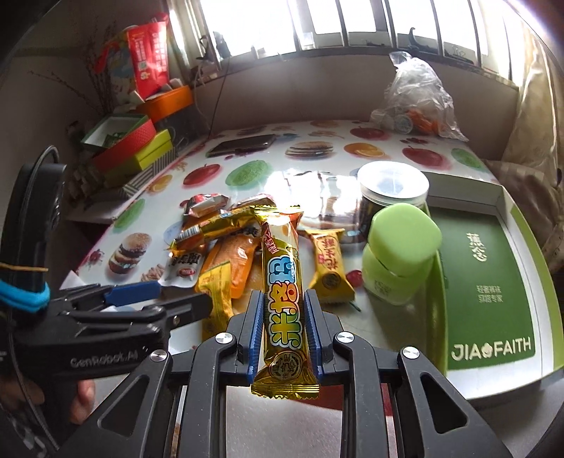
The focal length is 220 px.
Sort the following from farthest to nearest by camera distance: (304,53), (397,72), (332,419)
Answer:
1. (304,53)
2. (397,72)
3. (332,419)

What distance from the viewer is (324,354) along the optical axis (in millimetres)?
73

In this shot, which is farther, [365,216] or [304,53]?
[304,53]

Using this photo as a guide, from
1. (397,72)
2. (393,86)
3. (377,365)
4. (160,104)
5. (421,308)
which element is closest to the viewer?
(377,365)

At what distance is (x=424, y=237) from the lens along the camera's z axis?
11.9cm

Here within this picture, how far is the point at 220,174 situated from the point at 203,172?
2.16 inches

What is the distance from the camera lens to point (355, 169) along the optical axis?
1.019 feet

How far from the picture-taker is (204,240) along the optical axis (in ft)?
0.749

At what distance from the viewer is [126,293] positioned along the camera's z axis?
156 millimetres

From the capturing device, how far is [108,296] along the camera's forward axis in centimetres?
13.8

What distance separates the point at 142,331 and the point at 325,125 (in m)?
0.569

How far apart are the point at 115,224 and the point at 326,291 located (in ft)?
1.446

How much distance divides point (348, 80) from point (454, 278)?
0.572 metres

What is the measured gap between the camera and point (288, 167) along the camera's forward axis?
0.354m

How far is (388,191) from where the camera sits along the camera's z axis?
0.540 ft

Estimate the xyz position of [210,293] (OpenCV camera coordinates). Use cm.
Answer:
(-5.9, 4.5, 17.2)

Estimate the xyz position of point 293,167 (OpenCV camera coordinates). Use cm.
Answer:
(2.1, -12.1, 34.9)

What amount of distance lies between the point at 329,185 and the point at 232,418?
0.943 feet

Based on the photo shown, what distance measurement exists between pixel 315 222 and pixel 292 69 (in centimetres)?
53.6

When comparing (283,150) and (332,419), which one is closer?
(332,419)

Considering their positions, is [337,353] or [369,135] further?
[369,135]

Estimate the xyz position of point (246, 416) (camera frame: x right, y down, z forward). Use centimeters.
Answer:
(-2.4, 12.3, 11.2)

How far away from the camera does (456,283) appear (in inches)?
5.76
